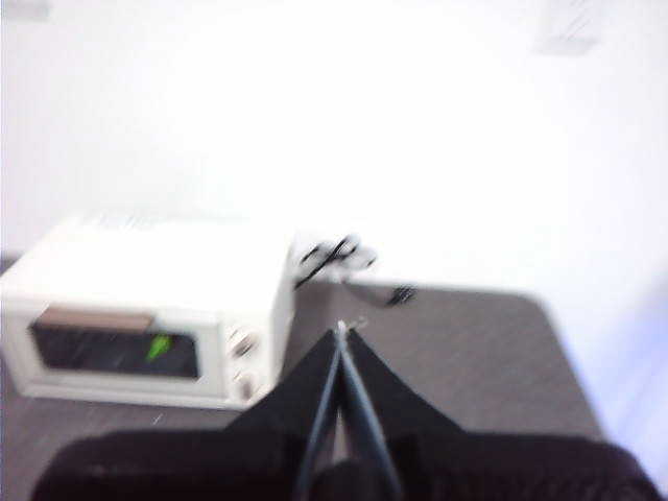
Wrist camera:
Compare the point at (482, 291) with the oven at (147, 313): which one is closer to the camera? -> The oven at (147, 313) is in front.
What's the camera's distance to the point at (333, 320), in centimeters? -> It's 88.8 cm away.
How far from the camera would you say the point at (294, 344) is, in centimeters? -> Roughly 82.5 cm.
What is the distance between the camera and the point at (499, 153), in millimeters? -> Its depth is about 855 mm.
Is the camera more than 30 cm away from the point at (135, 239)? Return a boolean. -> True
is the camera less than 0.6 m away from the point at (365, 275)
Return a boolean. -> False
